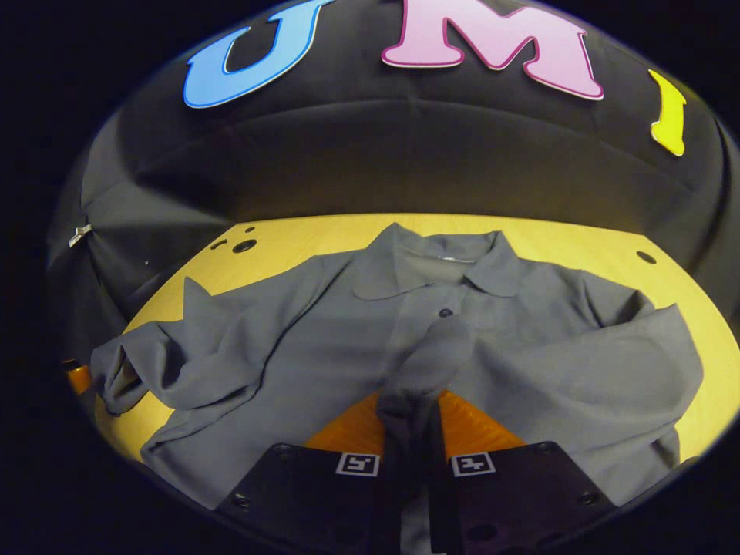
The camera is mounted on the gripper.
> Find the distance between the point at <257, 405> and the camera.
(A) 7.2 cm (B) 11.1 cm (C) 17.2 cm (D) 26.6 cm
C
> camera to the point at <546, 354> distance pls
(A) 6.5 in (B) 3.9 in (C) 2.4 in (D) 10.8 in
A
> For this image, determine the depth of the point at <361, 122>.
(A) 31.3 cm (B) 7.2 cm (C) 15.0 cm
A
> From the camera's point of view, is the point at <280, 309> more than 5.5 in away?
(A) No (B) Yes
B
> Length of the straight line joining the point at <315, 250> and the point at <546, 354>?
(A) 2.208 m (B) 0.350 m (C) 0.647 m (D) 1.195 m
B
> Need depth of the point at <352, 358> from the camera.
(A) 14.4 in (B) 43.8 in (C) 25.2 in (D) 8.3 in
D
